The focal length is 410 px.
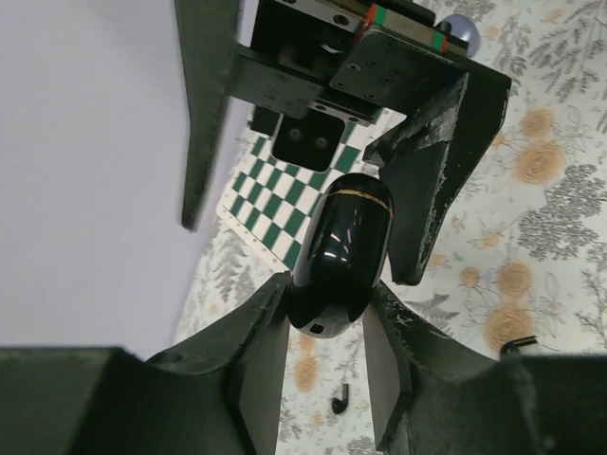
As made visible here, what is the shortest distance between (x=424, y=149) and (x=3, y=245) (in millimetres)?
649

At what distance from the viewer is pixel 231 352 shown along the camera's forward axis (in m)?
0.079

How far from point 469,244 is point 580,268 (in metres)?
0.095

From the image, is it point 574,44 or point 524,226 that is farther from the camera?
point 574,44

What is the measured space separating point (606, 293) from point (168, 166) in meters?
0.681

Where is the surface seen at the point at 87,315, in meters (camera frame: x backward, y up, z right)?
(-0.667, -0.139, -0.341)

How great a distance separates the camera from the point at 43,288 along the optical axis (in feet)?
2.067

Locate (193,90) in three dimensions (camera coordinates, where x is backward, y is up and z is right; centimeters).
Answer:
(-12.1, 4.0, -3.2)

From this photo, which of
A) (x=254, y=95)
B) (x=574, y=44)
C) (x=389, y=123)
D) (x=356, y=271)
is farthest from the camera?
(x=389, y=123)

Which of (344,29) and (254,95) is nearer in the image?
(344,29)

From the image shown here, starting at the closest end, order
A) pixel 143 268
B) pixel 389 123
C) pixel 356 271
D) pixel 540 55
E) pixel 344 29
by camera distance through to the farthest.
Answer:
pixel 356 271 → pixel 344 29 → pixel 540 55 → pixel 389 123 → pixel 143 268

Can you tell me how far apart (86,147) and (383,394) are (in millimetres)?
692

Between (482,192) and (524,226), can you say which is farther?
(482,192)

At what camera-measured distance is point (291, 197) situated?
614 millimetres

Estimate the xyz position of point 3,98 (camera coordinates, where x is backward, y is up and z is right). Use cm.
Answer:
(-60.2, 18.2, -42.2)

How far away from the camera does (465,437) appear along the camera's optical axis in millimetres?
50

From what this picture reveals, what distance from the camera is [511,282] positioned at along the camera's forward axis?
1.059ft

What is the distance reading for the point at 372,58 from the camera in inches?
5.94

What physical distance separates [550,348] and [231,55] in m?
0.294

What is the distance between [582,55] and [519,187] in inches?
5.13

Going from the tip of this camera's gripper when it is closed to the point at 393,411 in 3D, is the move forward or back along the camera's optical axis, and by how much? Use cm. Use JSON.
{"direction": "back", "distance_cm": 6.4}

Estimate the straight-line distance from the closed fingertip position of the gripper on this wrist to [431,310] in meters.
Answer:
0.255

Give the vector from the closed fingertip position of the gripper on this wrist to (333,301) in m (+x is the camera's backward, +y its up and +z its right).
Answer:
(0.033, -0.001, 0.000)

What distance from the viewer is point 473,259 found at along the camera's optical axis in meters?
0.356

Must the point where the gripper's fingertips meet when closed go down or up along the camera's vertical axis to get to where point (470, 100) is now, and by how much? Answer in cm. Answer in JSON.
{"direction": "up", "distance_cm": 6.5}

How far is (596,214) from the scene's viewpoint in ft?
0.957

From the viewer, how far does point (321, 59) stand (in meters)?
0.182
